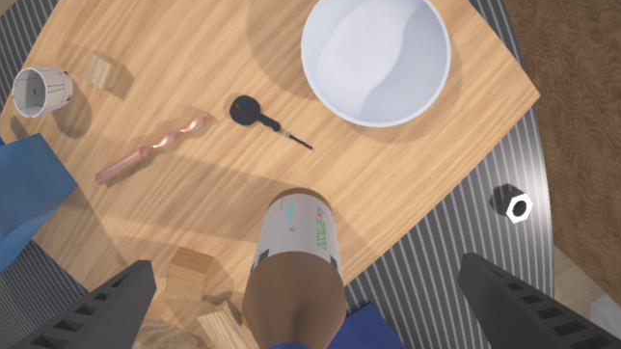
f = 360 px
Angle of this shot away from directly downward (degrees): 18
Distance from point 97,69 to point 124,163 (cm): 8.3
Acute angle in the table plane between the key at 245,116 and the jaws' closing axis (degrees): 30
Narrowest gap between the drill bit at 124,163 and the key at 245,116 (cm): 1.5
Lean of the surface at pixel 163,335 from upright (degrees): 0
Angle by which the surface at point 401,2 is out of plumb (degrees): 44
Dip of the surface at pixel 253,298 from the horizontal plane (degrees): 65
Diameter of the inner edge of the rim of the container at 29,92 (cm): 4.0
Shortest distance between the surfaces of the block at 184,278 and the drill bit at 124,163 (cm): 8.6
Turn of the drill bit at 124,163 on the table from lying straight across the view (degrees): 25
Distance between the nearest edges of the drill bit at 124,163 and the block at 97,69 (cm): 5.8
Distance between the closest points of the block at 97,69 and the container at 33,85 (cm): 2.5
